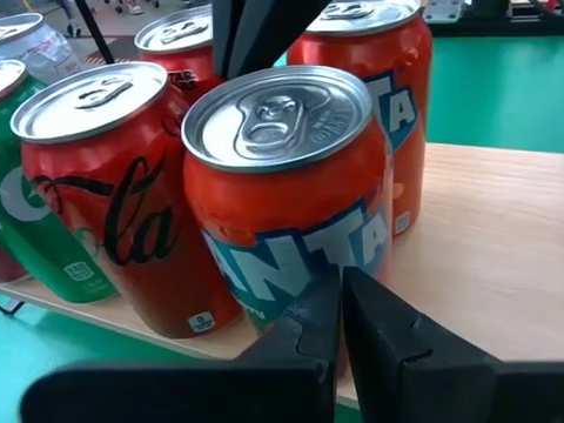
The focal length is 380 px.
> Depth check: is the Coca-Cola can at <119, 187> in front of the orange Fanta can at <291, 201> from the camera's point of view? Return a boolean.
false
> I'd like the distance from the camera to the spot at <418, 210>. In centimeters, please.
Looks like 22.2 cm.
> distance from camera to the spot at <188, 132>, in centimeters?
Somewhere near 10.7 cm.
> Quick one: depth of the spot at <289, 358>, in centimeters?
Close to 5.7 cm.
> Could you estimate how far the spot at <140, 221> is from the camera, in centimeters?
Somewhere near 13.8 cm.
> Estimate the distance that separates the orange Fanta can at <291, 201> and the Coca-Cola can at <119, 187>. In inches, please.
approx 2.6 in
